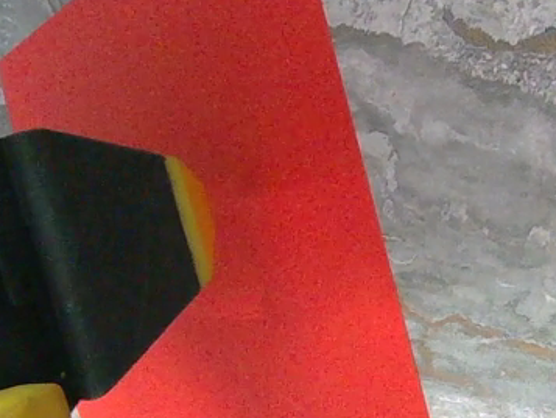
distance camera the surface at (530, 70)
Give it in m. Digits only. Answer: 0.131
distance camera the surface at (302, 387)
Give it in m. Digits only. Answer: 0.198
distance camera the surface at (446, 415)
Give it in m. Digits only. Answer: 0.162
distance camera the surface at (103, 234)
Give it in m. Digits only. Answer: 0.143
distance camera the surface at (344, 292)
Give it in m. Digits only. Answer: 0.180
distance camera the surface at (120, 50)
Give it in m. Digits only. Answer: 0.239
